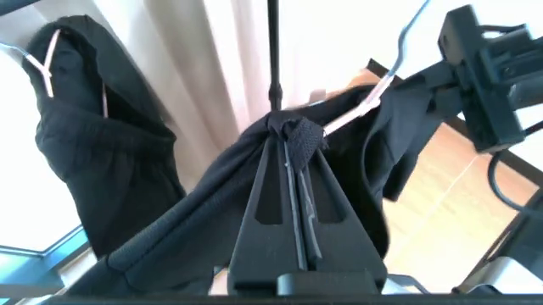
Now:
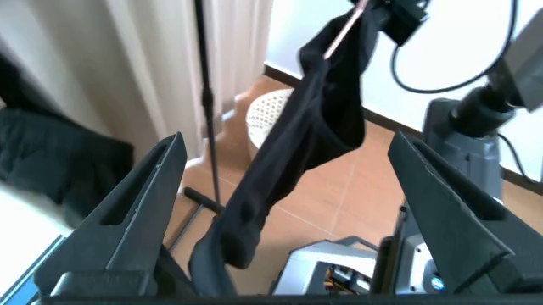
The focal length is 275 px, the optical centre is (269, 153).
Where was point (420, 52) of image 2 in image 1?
out of view
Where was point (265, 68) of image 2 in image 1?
[371, 63]
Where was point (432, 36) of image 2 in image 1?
out of view
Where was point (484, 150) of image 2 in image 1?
out of view
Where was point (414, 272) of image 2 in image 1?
out of view
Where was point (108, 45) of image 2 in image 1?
[197, 27]
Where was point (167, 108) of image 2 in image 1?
[251, 90]
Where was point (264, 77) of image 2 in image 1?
[367, 73]
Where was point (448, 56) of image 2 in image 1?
out of view
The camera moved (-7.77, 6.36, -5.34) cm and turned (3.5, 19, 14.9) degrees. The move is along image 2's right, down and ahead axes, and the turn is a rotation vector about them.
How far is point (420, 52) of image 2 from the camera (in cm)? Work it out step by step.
Match in image 1: out of view, so can't triangulate
Estimated depth: about 134.1 cm
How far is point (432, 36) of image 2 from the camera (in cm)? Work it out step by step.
Match in image 1: out of view, so can't triangulate
Estimated depth: about 125.8 cm
